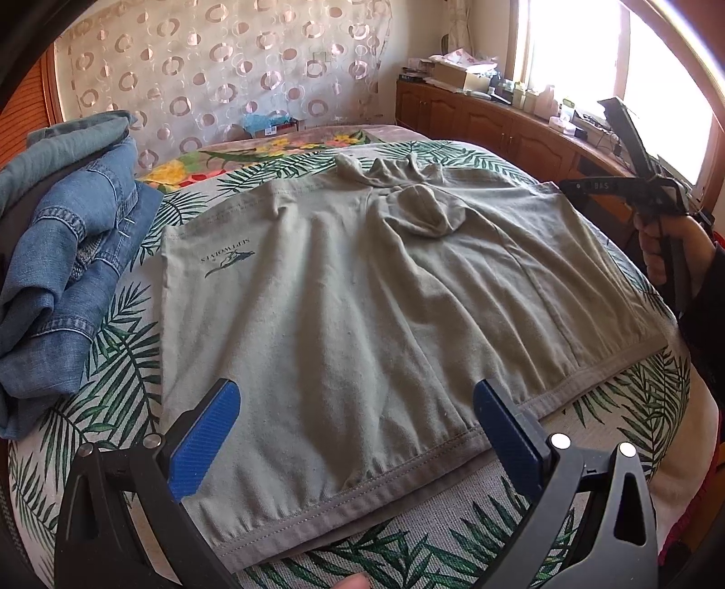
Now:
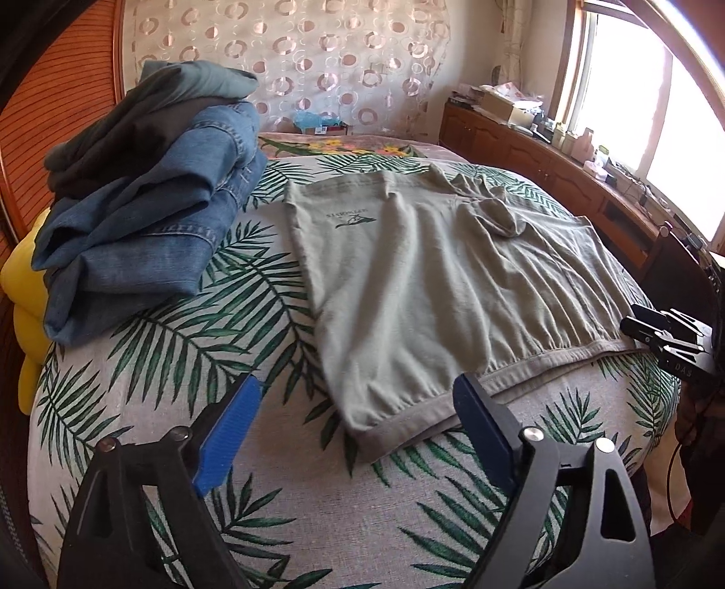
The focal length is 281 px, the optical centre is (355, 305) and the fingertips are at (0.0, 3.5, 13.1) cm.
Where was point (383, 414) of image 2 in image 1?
[214, 541]
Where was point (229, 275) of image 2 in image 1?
[108, 359]
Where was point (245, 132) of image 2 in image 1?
[93, 198]
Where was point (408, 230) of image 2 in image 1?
[285, 263]
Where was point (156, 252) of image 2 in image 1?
[36, 357]
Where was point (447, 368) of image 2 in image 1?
[306, 477]
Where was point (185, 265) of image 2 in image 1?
[59, 366]
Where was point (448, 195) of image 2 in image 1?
[360, 192]
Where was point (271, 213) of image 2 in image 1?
[152, 268]
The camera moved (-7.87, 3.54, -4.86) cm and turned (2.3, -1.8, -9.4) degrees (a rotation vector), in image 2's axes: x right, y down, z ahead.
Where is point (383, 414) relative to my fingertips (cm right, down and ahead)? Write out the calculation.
Match in image 1: (214, 541)
Lens distortion: too large to triangulate
Depth by eye ≈ 11.7 cm
Right of the camera ≈ 1.3 cm
Down from the camera ≈ 4.8 cm
From the fingertips = (right, down, depth) - fingertips = (1.3, 4.8, 11.7) - (0.0, 3.5, 13.1) = (1.3, 1.3, -1.4) cm
Between the fingers? yes
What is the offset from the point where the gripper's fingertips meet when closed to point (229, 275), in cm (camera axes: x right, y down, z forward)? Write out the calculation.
Match in image 1: (108, 359)
Lens distortion: too large to triangulate
Depth by eye ≈ 18.5 cm
Right of the camera ≈ -8.9 cm
Down from the camera ≈ -2.1 cm
From the fingertips = (right, down, depth) - fingertips = (-8.9, -2.1, 18.5) - (0.0, 3.5, 13.1) = (-8.9, -5.6, 5.4) cm
Between the fingers? no
